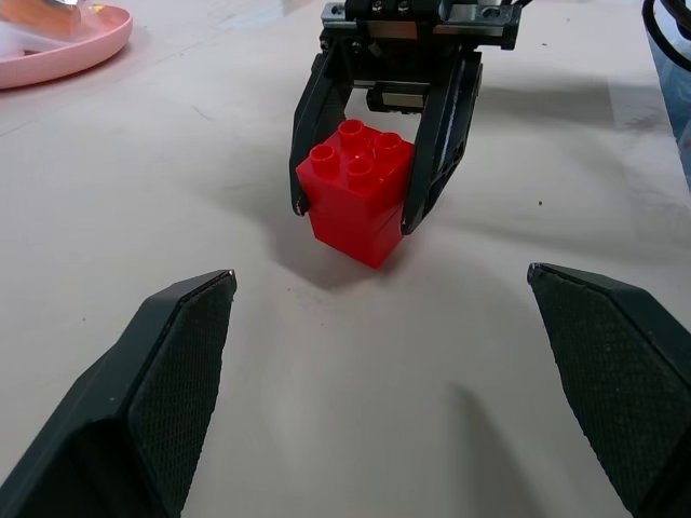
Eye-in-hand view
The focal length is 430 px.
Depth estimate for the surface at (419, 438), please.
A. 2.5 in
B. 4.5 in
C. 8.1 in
B

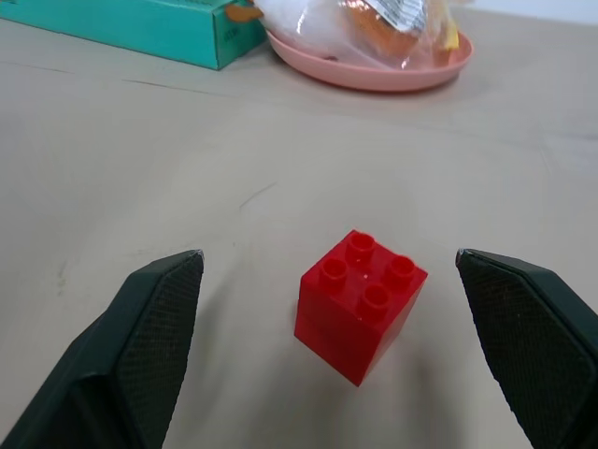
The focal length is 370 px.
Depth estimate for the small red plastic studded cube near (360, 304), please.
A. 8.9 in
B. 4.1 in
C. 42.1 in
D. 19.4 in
B

